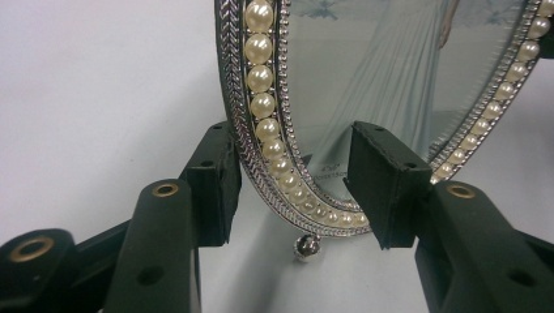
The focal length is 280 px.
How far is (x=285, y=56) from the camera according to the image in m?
0.080

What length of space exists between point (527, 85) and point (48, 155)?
0.378 metres

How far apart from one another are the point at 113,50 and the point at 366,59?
183 millimetres

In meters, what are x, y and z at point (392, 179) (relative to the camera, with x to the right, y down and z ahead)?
(0.031, 0.006, 0.076)

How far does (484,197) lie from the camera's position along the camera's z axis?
0.226 feet

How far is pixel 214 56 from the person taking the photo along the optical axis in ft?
0.707

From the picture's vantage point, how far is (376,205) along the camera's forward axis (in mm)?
84

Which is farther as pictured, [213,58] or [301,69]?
[213,58]

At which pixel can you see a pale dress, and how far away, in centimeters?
(392, 72), 11.2 centimeters

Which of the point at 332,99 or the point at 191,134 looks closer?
the point at 332,99

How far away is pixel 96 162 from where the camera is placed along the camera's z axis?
14.4 cm

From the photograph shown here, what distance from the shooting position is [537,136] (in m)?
0.218

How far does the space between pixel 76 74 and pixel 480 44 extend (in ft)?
0.747

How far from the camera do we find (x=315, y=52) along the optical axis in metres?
0.092

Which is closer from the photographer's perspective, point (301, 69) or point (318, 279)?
point (301, 69)

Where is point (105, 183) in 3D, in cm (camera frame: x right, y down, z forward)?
(-8.4, 1.3, 13.8)

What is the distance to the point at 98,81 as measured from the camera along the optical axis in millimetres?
179

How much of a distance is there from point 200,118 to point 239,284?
3.95 inches
